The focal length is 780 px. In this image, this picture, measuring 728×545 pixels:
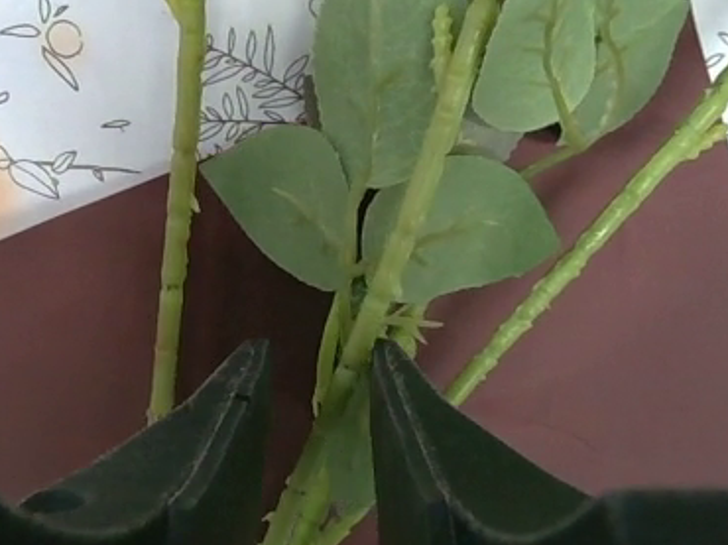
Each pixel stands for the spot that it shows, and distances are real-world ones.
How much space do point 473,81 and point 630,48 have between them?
34mm

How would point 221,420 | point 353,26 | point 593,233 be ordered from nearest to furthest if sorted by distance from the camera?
point 221,420, point 353,26, point 593,233

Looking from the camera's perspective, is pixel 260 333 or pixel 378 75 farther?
pixel 260 333

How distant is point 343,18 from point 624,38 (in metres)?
0.052

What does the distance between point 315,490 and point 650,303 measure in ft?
0.279

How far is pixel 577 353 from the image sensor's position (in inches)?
6.98

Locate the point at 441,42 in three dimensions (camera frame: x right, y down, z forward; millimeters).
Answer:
(13, -39, 130)

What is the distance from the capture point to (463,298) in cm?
17.2

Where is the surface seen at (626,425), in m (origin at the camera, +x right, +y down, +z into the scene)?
(0.061, 0.035, 0.183)

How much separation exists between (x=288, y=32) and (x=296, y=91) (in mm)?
12

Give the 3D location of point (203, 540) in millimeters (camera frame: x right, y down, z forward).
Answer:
(-15, 25, 71)

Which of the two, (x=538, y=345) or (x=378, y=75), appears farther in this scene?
(x=538, y=345)

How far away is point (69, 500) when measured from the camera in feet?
0.238

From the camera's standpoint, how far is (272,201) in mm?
154

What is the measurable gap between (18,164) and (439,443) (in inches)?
4.62

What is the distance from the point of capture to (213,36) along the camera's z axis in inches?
6.32

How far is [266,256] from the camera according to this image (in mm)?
165

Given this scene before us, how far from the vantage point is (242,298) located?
0.167m

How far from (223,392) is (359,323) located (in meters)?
0.040

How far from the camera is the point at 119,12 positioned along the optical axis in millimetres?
158

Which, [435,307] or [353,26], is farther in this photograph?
[435,307]

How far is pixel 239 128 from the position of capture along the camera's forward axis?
0.540 ft

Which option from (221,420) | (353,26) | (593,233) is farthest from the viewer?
(593,233)
